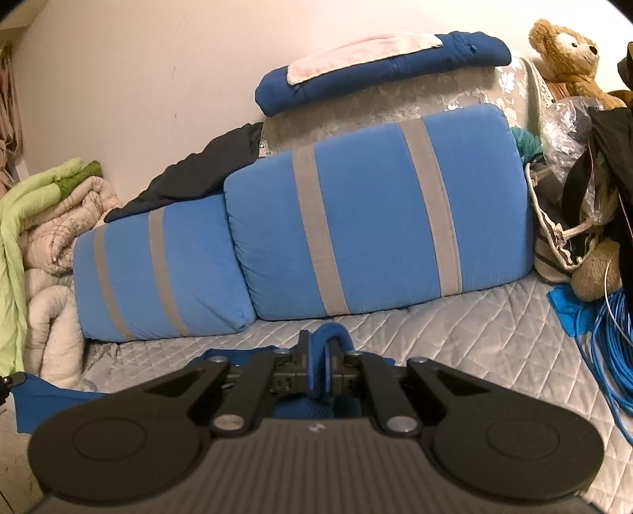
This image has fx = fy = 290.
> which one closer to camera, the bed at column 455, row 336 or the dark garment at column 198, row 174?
Looks like the bed.
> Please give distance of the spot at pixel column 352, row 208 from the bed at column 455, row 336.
Best guess: 10.4 inches.
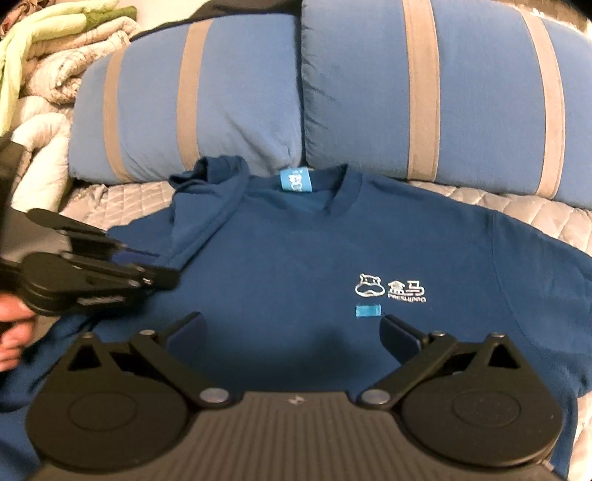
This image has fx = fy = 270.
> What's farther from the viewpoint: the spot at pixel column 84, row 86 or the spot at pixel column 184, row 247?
Looks like the spot at pixel column 84, row 86.
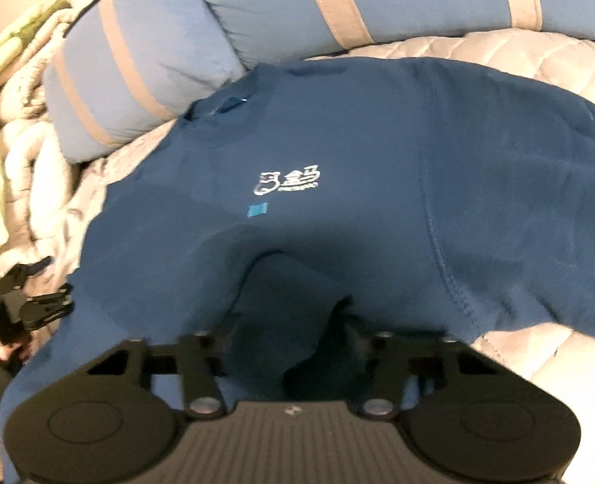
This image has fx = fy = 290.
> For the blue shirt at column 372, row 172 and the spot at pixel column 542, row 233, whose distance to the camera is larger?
It would be the blue shirt at column 372, row 172.
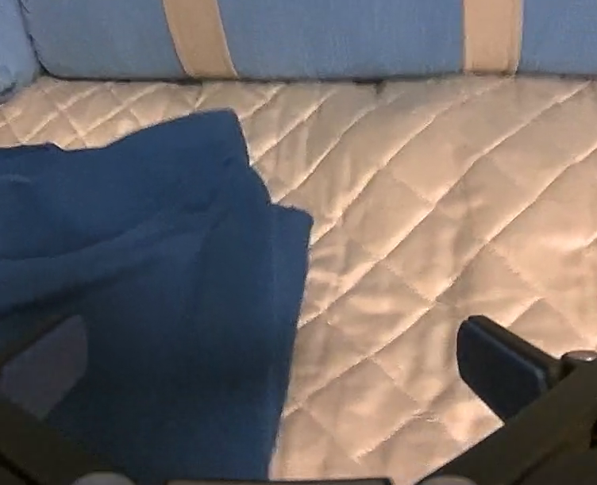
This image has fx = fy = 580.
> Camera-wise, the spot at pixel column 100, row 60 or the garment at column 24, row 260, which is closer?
That would be the garment at column 24, row 260.
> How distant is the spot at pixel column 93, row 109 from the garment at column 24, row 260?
Looks like 5.9 inches.
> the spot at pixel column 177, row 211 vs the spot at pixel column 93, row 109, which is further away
The spot at pixel column 93, row 109 is further.
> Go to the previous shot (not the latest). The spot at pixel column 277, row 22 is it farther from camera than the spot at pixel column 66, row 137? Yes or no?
no
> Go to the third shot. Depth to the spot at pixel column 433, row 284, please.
Roughly 5.7 inches from the viewpoint.
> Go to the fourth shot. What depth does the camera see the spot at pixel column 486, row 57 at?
Roughly 15.4 inches.
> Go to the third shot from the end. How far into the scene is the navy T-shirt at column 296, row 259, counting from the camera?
Maybe 10.0 inches.
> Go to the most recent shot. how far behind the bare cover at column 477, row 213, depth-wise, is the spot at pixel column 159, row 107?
Around 4.6 inches, I think.
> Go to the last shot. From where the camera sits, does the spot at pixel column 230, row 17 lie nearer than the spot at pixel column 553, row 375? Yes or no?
no
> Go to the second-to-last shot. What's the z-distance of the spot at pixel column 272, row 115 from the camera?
Roughly 12.0 inches.
